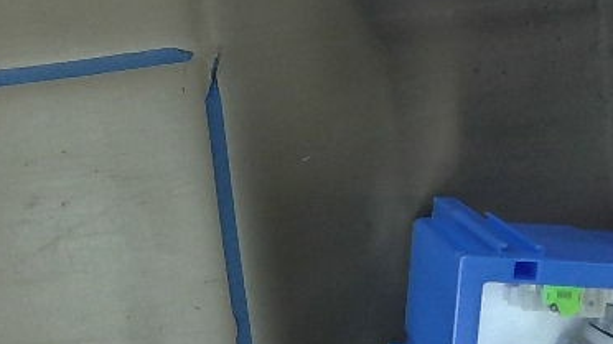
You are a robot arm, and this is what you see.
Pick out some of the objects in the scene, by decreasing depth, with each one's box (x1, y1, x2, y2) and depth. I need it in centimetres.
1. white plastic connector: [503, 285, 547, 311], 44.0 cm
2. green plastic connector: [542, 286, 585, 318], 41.8 cm

